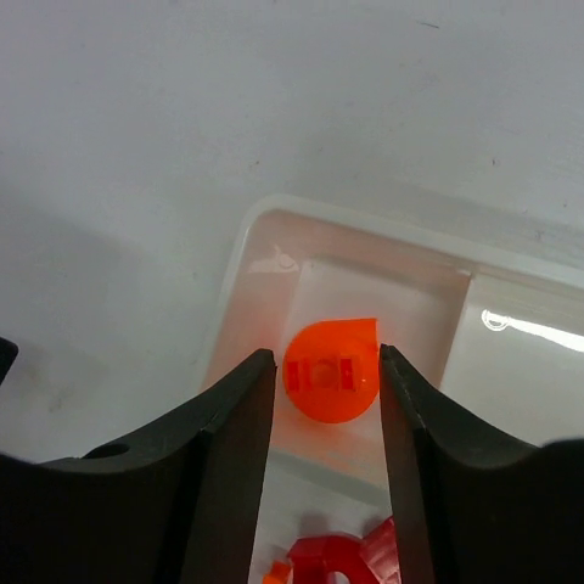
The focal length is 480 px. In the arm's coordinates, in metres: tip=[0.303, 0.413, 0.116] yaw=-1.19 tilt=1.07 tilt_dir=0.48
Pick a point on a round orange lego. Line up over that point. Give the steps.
Round orange lego: pixel (331, 359)
Where the gripper would land: (359, 365)
Error right in the picture ~ -0.013 m
Error up in the picture ~ 0.003 m
Picture right, in the arm's axes = (cos(yaw), sin(yaw)) = (cos(-1.19), sin(-1.19)) = (0.372, -0.928)
Picture up, in the arm's axes = (-sin(yaw), cos(yaw)) = (0.928, 0.372)
Move = error right * picture right + error up * picture up = -0.013 * (0.372, -0.928) + 0.003 * (0.928, 0.372) = (-0.002, 0.013) m
Goal = tip + move = (0.303, 0.413) + (-0.002, 0.013) = (0.301, 0.426) m
Distance to move = sqrt((-0.002)**2 + 0.013**2) = 0.013 m
Already lined up (within 0.02 m)? 0.013 < 0.02, so yes
